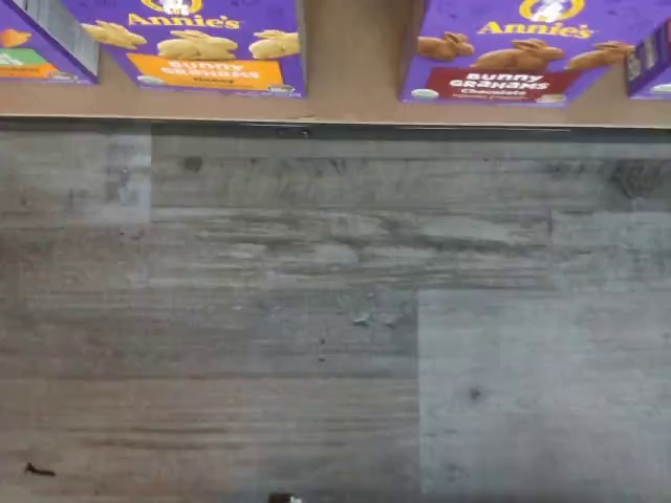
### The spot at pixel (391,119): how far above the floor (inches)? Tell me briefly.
Measured up from the floor, the spot at pixel (391,119) is at 2.7 inches.

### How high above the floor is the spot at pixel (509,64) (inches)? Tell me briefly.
The spot at pixel (509,64) is 6.4 inches above the floor.

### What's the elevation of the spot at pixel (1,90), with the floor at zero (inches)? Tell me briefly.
Relative to the floor, the height of the spot at pixel (1,90) is 2.9 inches.

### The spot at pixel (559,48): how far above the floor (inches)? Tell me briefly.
The spot at pixel (559,48) is 7.4 inches above the floor.

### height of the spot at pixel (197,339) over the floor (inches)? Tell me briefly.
Relative to the floor, the height of the spot at pixel (197,339) is 0.0 inches.

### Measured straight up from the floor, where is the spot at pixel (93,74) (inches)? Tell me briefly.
The spot at pixel (93,74) is 3.2 inches above the floor.

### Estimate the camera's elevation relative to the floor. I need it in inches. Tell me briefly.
The lens's height over the floor is 23.0 inches.

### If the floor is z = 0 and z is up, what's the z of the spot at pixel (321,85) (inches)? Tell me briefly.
The spot at pixel (321,85) is 2.7 inches above the floor.

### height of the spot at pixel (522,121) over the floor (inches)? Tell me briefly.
The spot at pixel (522,121) is 2.6 inches above the floor.

